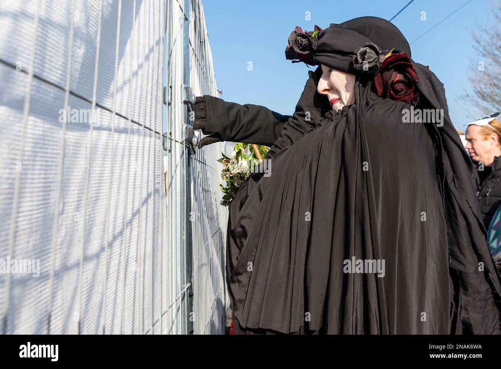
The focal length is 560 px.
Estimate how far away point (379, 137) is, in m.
1.315
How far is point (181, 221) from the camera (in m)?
1.397
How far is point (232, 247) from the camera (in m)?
1.432
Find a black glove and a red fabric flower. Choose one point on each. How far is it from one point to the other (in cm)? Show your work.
Black glove: pixel (203, 122), depth ≈ 148.9 cm
Red fabric flower: pixel (397, 78), depth ≈ 134.4 cm
Offset in the image plane ≈ 48.3 cm
Depth offset = 148.9 - 134.4 = 14.5 cm
Total distance = √(offset in the image plane² + depth offset²) = √(48.3² + 14.5²) = 50.4 cm
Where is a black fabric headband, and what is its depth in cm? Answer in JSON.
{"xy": [347, 44], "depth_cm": 141.5}
